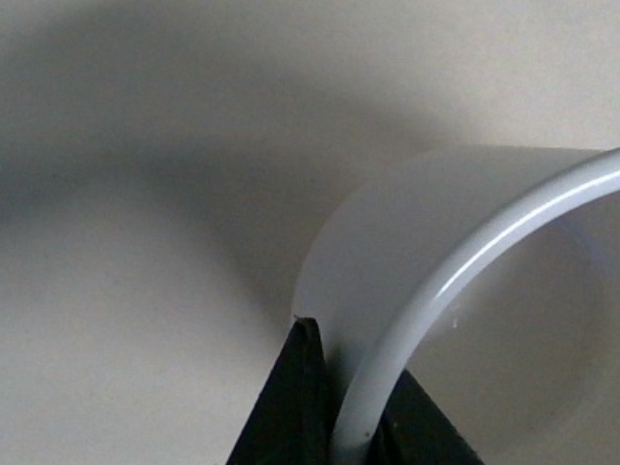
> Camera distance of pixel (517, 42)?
About 7.4 in
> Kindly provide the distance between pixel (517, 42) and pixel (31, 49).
About 5.4 in
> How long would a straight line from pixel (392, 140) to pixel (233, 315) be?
About 2.6 in
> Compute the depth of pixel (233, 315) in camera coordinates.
About 7.0 in
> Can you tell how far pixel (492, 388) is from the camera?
About 7.1 in
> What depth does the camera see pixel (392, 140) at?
About 7.1 in
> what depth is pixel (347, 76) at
About 7.1 in
